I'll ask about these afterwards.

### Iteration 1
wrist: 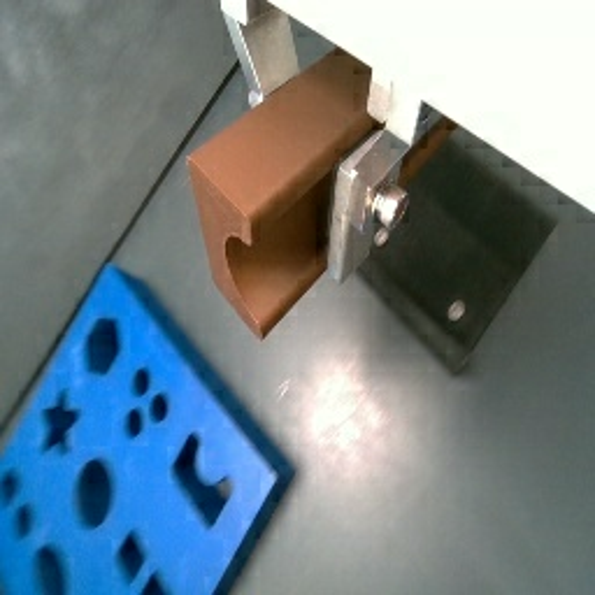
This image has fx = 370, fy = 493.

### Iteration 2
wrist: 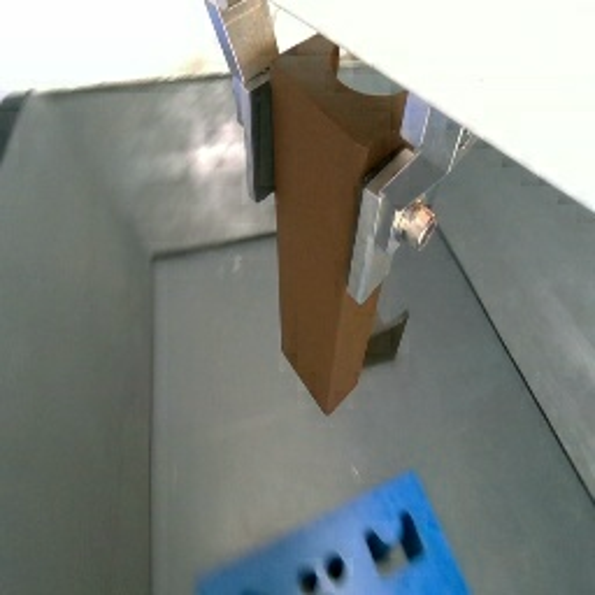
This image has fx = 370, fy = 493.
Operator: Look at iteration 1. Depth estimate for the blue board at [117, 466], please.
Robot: 31.0 cm
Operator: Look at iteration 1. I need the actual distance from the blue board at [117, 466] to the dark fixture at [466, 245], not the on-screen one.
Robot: 32.3 cm
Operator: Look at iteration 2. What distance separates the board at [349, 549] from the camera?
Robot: 33.7 cm
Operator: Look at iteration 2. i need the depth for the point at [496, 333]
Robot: 54.1 cm
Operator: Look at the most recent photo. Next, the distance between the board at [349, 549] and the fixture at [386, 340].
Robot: 20.4 cm
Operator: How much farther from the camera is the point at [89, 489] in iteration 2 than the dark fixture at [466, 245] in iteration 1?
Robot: 5.2 cm
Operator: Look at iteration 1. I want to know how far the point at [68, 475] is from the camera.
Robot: 32.5 cm
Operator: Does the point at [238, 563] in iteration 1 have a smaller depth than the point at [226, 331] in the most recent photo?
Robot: yes
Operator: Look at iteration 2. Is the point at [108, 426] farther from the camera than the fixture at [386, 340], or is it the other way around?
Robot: the fixture at [386, 340]
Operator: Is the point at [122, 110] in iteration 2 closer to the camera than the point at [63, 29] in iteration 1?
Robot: no
